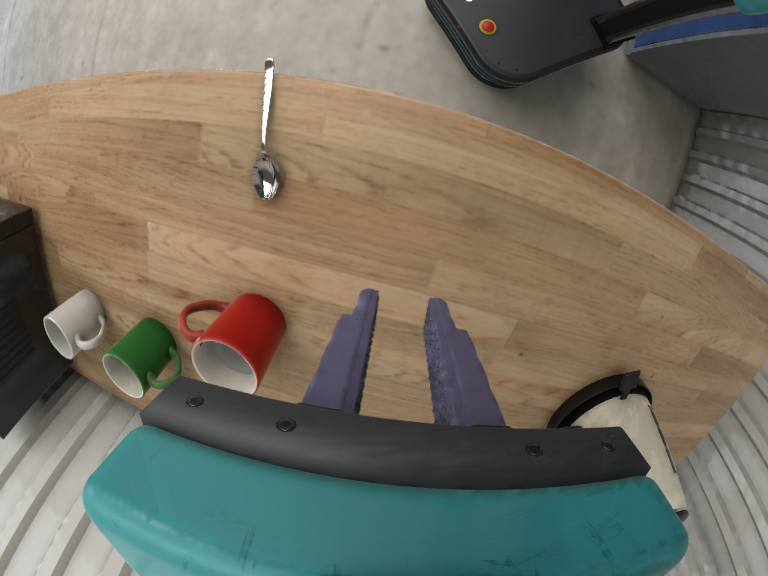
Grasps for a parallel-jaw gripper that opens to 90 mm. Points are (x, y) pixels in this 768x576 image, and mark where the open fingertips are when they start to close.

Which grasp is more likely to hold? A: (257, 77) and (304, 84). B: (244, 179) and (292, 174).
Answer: B

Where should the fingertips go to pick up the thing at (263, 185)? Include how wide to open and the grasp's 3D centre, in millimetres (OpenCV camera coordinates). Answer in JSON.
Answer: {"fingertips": [[253, 139], [280, 138]], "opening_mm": 28, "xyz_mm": [-110, -140, 278]}

